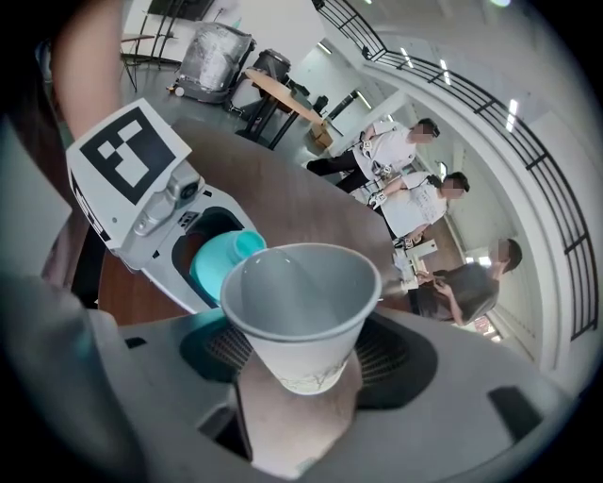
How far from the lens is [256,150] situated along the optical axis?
1.184ft

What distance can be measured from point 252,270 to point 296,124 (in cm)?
397.3

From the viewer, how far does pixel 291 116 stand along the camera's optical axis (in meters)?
1.450

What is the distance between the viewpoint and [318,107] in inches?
185.94

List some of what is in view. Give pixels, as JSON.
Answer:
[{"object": "paper cup", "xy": [300, 307]}]

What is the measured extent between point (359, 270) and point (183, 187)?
138mm

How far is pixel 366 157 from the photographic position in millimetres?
1327

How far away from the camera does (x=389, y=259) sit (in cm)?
71.3

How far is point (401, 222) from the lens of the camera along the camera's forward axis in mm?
1184

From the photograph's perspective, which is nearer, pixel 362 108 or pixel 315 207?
pixel 315 207

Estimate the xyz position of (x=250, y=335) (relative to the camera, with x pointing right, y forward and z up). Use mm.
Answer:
(-23, 51, -43)

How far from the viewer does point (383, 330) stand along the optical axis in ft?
0.184

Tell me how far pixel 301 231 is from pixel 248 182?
0.169m

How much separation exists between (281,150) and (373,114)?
7.935ft

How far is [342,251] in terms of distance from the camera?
89 mm

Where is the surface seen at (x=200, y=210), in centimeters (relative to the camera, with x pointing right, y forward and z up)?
(-10.2, 12.1, 2.4)

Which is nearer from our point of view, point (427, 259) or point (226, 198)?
point (226, 198)

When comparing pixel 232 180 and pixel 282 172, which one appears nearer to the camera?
pixel 232 180
